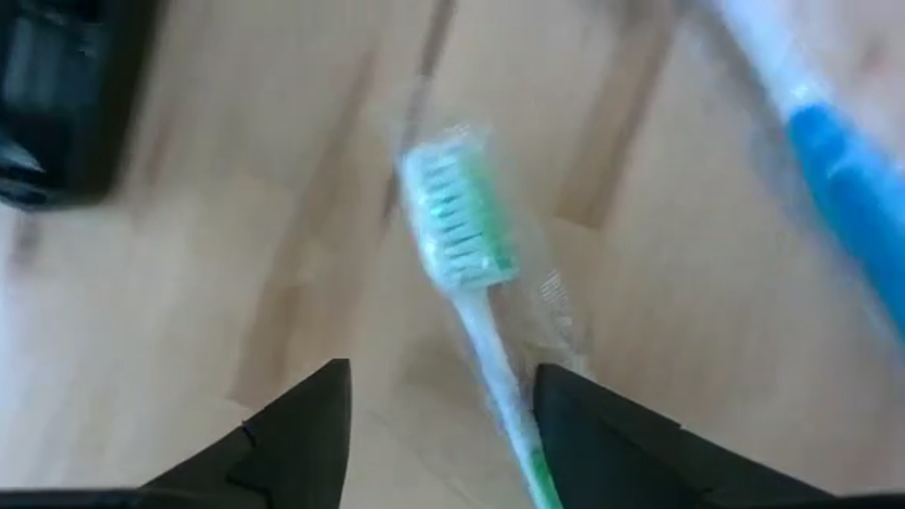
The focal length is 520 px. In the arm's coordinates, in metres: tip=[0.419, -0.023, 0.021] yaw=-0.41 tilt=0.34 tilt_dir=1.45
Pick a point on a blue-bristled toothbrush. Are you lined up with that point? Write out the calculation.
Blue-bristled toothbrush: pixel (852, 176)
Spot straight below the gripper: (445, 372)
Gap right in the picture ≈ 0.080 m
Gap up in the picture ≈ 0.041 m
Picture right, in the arm's axes = (cos(yaw), sin(yaw)) = (cos(-0.41), sin(-0.41)) = (0.917, -0.399)
Picture up, in the arm's axes = (-sin(yaw), cos(yaw)) = (0.399, 0.917)
Move = gap right * picture right + gap up * picture up = 0.080 * (0.917, -0.399) + 0.041 * (0.399, 0.917) = (0.090, 0.006) m
Target = tip + move = (0.419, -0.023) + (0.090, 0.006) = (0.509, -0.017) m
Length of the move = sqrt(0.090^2 + 0.006^2) = 0.090 m
Lined up (within 0.02 m)? 0.090 >= 0.02, so no
